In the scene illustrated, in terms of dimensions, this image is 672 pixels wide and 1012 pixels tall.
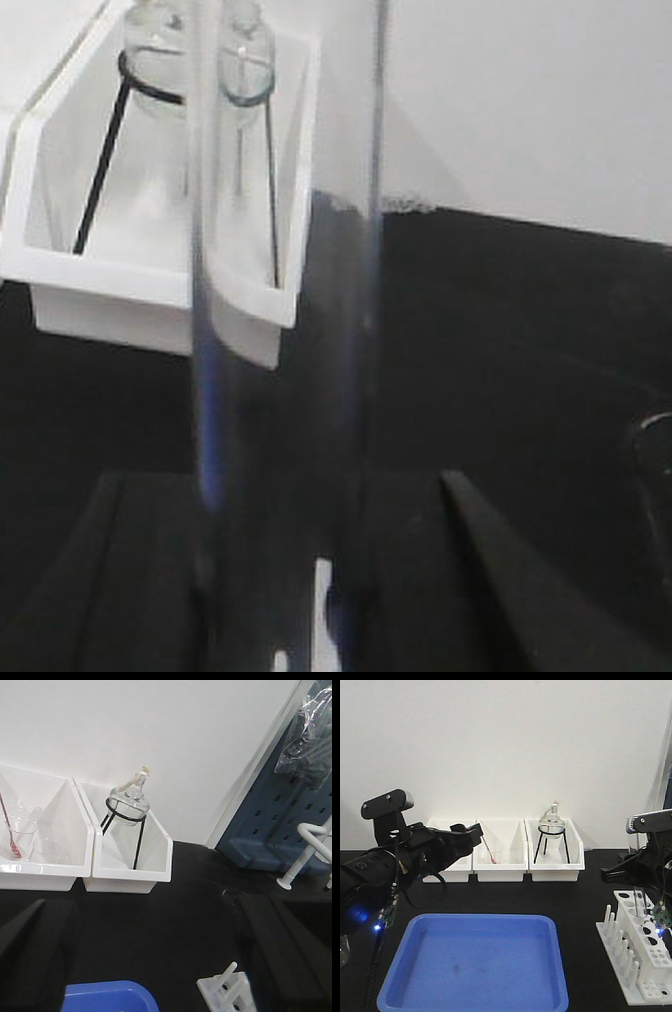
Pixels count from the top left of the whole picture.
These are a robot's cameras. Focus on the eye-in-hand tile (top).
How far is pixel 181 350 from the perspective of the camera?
1.673ft

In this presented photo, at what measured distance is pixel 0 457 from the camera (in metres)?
0.44

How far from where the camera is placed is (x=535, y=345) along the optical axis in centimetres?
57.6

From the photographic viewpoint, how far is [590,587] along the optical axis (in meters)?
0.45

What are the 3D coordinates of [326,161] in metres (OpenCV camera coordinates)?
(-0.001, -0.016, 0.084)

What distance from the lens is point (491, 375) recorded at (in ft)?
1.80

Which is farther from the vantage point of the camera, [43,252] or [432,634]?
[43,252]

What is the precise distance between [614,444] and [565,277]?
0.497 ft

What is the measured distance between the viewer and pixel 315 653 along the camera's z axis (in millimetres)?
94

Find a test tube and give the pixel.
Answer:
(287,207)

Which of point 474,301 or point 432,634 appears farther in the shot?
point 474,301

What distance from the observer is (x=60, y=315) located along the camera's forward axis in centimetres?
49.8

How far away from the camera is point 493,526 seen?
0.10m

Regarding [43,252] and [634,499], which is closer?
[43,252]

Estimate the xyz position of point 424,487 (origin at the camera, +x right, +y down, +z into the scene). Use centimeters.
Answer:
(1.0, 1.7, 11.0)

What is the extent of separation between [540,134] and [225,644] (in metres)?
0.60

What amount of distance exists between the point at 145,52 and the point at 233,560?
0.43m

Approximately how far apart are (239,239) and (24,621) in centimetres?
4.0
